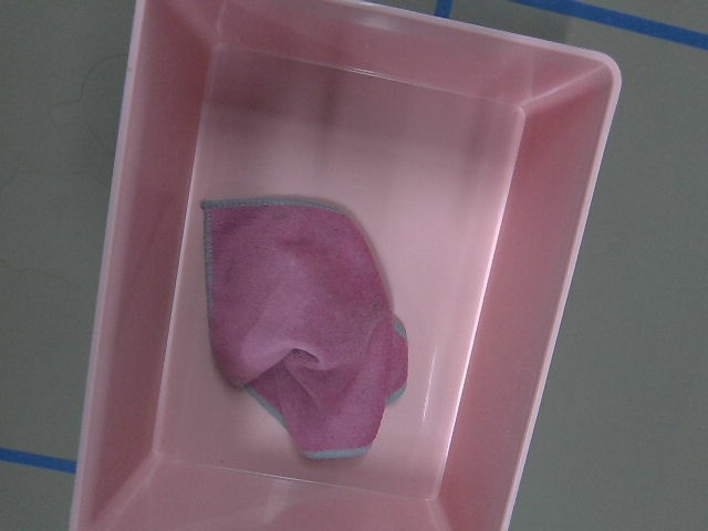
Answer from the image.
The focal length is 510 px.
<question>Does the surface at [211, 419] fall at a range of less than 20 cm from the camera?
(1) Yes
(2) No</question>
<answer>(2)</answer>
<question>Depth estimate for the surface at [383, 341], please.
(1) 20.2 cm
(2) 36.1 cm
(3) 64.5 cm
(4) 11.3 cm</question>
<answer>(2)</answer>
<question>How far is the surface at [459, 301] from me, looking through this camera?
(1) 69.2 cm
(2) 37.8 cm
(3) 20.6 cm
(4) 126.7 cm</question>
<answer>(2)</answer>
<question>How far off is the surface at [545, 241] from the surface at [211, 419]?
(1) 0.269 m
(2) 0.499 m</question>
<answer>(1)</answer>
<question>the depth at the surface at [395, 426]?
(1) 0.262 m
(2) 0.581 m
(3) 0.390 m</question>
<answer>(3)</answer>
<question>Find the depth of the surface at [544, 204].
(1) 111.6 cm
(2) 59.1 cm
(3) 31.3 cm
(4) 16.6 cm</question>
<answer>(3)</answer>
